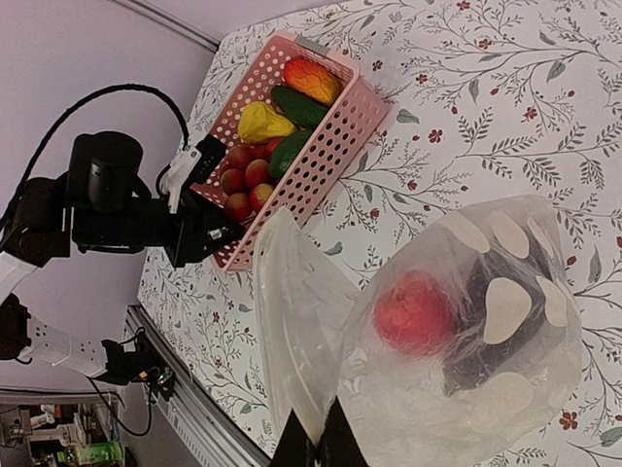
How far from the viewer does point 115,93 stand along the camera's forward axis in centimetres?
62.9

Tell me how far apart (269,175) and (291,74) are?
14.2 cm

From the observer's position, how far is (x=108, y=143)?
0.857ft

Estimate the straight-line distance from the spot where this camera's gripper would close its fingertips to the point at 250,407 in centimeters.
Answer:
41.2

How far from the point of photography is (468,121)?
30.9 centimetres

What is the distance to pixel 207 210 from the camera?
1.193 feet

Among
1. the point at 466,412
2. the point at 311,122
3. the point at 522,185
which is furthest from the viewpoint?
the point at 311,122

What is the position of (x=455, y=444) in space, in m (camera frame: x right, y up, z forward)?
(0.119, -0.177, 0.221)

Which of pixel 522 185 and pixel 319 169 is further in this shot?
pixel 319 169

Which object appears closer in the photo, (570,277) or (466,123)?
(570,277)

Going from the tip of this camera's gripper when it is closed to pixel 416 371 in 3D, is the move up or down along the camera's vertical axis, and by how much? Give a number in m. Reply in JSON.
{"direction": "down", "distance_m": 0.056}

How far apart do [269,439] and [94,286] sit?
23.62 inches

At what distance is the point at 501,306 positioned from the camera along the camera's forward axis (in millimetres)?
227

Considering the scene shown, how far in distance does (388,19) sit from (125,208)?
1.376 feet

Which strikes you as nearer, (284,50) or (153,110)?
(284,50)

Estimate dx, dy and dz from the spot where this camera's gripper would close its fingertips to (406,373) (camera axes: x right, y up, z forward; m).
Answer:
(0.071, -0.057, 0.141)

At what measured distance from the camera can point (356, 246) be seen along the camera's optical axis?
37.5 cm

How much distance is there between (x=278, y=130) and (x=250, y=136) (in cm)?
4.1

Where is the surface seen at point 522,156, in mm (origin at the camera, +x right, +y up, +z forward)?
(201, 72, 269)

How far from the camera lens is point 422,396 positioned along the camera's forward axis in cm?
23.0

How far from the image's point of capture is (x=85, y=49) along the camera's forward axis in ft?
1.785

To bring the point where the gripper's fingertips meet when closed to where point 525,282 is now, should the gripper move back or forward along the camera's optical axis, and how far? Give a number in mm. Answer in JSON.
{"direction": "forward", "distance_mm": 130}

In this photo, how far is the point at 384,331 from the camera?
9.64 inches

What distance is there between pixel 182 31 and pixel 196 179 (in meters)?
0.586

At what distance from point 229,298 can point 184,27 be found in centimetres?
66.7

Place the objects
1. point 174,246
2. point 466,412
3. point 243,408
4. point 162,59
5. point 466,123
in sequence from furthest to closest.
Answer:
point 162,59 > point 243,408 > point 174,246 > point 466,123 > point 466,412

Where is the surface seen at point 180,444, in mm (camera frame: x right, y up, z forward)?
(-270, -433, 545)
